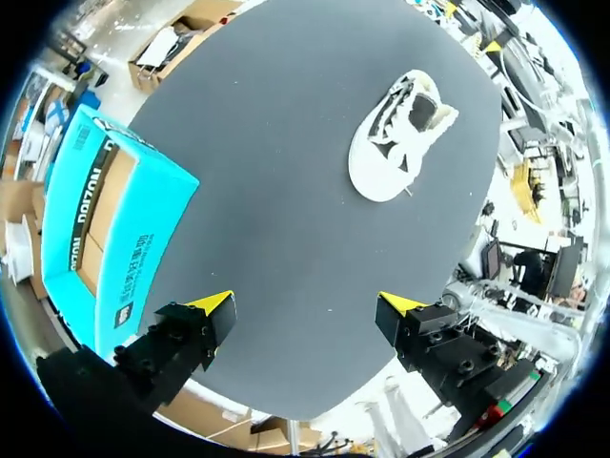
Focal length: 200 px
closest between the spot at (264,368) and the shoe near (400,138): the shoe near (400,138)
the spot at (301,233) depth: 28 cm
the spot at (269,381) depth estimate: 29 cm
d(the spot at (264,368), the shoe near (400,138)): 43 cm
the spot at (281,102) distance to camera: 27 cm
